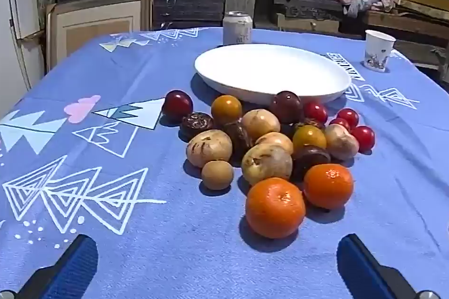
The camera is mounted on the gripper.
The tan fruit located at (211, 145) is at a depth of 27.8 cm.
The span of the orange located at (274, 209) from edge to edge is 4.6 cm.
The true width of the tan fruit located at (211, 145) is 4.5 cm.
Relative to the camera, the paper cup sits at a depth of 52.4 cm.
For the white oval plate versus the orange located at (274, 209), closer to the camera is the orange.
